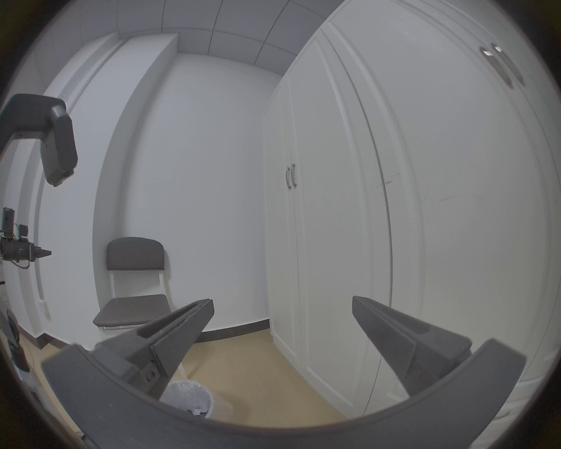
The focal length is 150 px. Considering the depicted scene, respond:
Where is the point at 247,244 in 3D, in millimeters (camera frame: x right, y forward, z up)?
(-253, 1148, -149)

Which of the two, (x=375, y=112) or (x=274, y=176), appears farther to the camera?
(x=274, y=176)

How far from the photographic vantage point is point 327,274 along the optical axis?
0.477 meters

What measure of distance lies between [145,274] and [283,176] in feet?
3.577

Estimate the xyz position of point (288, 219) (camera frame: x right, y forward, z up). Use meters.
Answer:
(0.037, 0.709, 0.025)

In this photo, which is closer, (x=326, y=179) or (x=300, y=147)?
(x=326, y=179)

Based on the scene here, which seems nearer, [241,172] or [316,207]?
[316,207]

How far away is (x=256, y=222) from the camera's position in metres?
1.196

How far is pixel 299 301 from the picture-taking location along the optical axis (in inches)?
24.44

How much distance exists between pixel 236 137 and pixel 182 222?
83.6 cm

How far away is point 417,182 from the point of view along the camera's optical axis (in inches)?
9.11

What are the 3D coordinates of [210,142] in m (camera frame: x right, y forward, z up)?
(-0.565, 1.070, 0.667)

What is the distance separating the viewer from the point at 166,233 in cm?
89.0

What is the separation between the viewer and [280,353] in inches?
32.27

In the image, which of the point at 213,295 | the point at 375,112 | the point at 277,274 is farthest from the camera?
the point at 213,295

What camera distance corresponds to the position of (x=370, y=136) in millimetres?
317

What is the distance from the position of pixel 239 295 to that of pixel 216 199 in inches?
29.47

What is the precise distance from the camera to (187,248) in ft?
3.099

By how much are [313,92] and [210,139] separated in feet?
3.036

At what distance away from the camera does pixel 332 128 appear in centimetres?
43.0

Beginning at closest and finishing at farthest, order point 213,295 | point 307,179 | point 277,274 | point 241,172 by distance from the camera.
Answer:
point 307,179
point 277,274
point 213,295
point 241,172

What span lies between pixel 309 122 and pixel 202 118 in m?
1.056

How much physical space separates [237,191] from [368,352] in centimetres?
119.5
